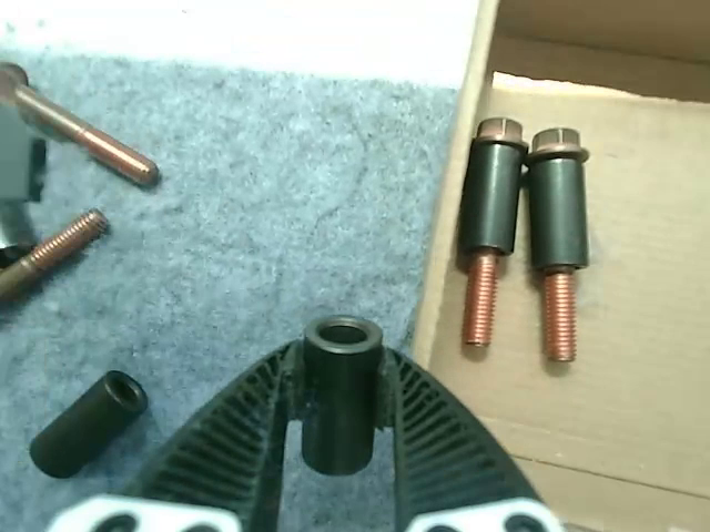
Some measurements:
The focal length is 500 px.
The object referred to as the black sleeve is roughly 1.5 inches long.
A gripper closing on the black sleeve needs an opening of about 0.7 inches.
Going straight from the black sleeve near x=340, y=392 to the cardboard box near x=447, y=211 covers 2.0 inches.
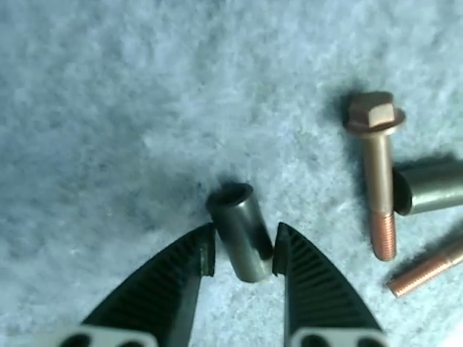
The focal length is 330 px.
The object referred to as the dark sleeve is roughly 1.5 inches long.
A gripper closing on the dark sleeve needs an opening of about 0.7 inches.
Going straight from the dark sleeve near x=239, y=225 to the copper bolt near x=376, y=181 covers 2.2 inches.
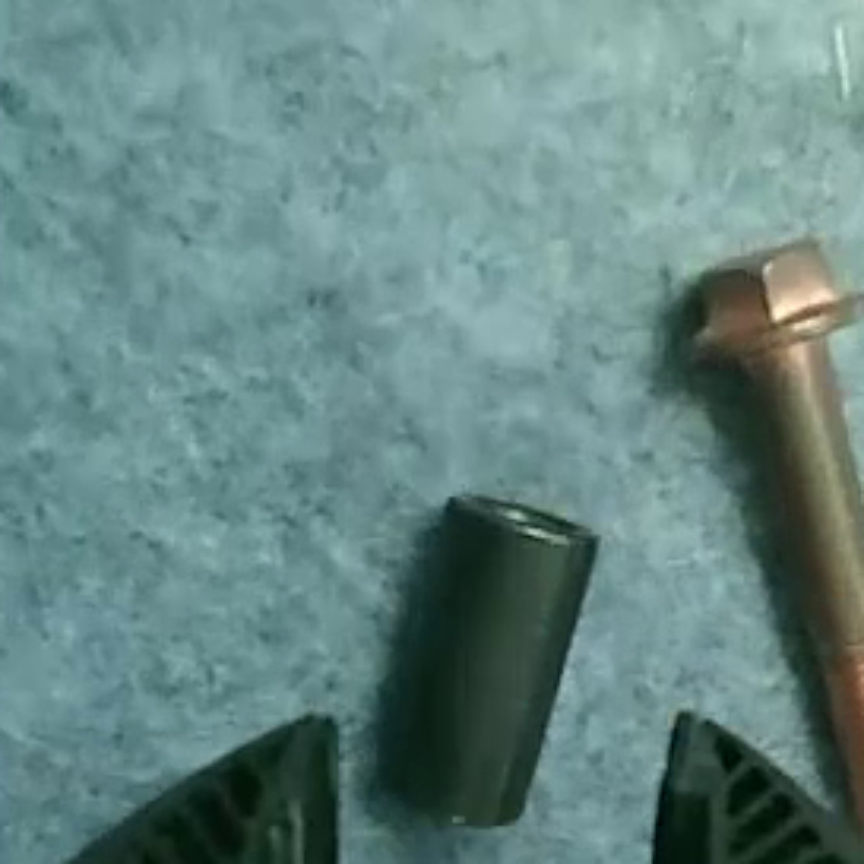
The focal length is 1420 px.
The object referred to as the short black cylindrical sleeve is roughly 1.4 inches long.
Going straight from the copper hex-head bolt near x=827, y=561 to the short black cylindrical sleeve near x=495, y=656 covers 1.6 inches.
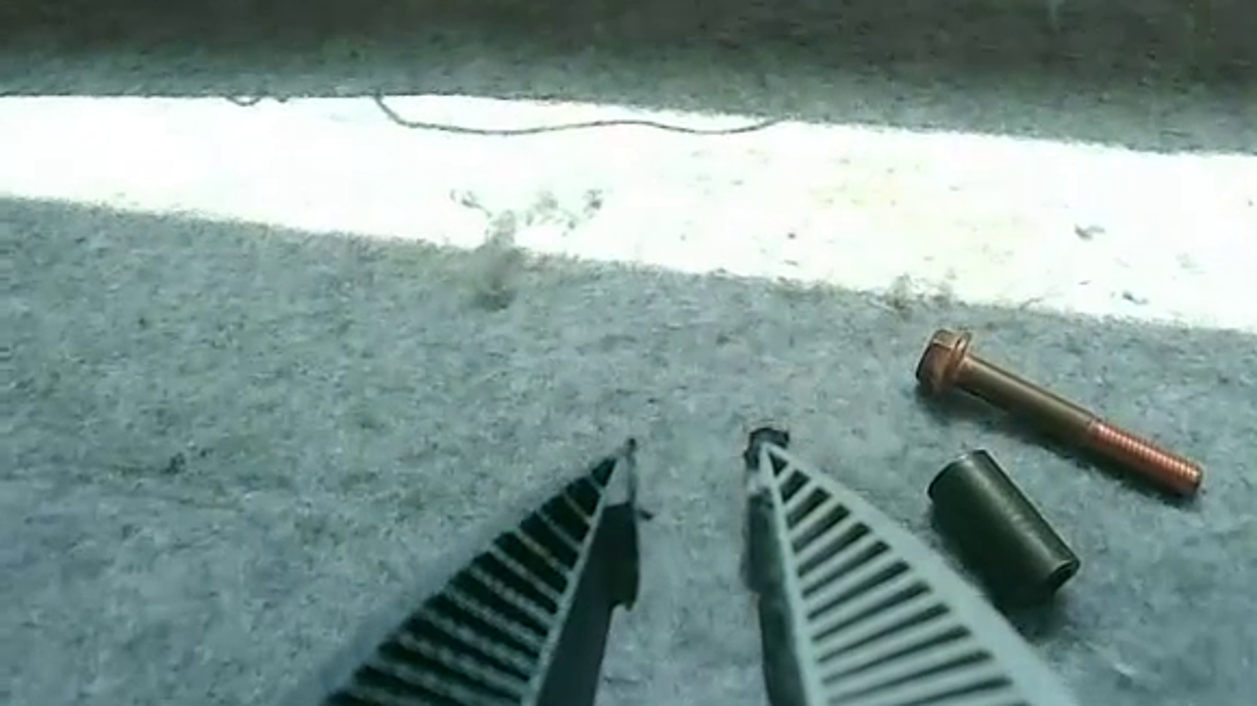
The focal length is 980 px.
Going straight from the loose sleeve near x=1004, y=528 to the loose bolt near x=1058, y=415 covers 1.8 inches.
